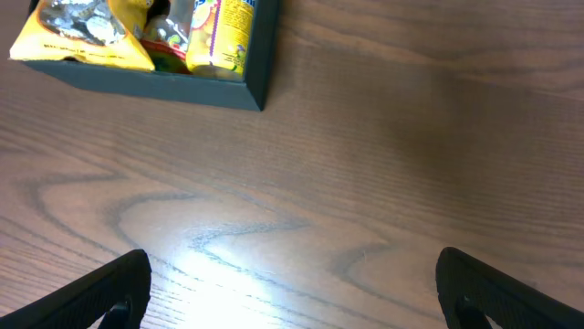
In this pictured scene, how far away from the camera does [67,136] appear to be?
1.030ft

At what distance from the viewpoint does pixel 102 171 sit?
1.006 ft

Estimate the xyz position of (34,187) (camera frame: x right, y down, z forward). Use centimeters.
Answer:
(-26.9, 2.6, 30.9)

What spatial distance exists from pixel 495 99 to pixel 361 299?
234mm

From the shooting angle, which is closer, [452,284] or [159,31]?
[452,284]

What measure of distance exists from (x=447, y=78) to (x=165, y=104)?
29.0 cm

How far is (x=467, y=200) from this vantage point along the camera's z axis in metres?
0.279

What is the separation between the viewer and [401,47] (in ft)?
0.991

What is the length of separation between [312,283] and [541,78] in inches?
11.84

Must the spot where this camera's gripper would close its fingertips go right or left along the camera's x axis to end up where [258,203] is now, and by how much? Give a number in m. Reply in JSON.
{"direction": "left", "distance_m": 0.030}

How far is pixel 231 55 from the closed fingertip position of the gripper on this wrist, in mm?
186

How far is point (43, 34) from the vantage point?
23.5 centimetres

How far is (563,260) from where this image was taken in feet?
0.878

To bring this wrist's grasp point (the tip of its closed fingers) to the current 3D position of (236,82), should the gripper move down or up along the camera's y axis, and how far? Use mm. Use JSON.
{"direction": "up", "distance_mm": 96}

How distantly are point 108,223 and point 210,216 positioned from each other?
10.7 centimetres

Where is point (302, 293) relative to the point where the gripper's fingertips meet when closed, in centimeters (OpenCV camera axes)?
(1.3, 8.9, 18.5)

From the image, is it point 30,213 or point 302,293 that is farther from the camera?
point 30,213

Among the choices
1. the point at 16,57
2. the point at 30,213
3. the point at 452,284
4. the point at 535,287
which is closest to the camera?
the point at 452,284

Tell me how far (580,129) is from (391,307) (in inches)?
9.74

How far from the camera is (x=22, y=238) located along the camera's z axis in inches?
11.96

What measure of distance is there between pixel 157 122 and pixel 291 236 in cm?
18.1

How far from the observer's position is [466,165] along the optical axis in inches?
11.16

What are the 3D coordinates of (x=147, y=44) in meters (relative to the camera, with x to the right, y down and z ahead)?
(-0.133, -0.112, 0.277)

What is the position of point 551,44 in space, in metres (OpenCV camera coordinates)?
(0.261, -0.118, 0.292)

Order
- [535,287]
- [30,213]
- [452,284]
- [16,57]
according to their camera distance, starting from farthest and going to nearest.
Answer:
[30,213] → [535,287] → [16,57] → [452,284]

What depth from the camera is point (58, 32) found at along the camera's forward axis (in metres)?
0.236
